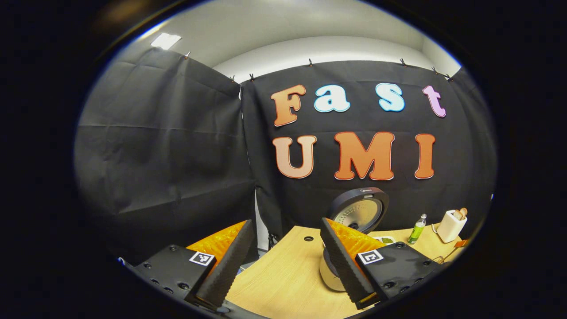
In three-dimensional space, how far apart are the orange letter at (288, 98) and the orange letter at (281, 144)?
15.6 in
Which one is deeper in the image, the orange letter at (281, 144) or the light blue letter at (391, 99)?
the orange letter
